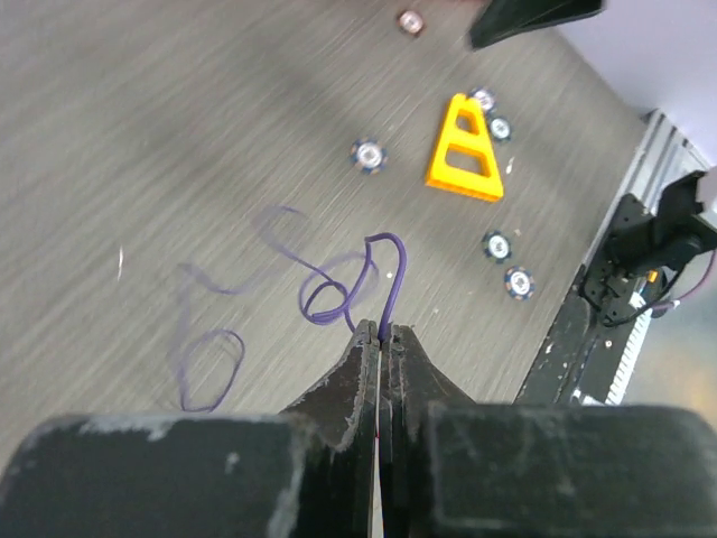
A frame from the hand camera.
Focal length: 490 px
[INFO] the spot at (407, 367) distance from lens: 4.0 in
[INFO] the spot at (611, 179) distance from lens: 26.4 in
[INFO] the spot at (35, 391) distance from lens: 14.2 in
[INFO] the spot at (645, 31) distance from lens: 27.4 in
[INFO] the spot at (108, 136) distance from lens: 16.9 in
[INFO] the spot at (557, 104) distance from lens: 26.3 in
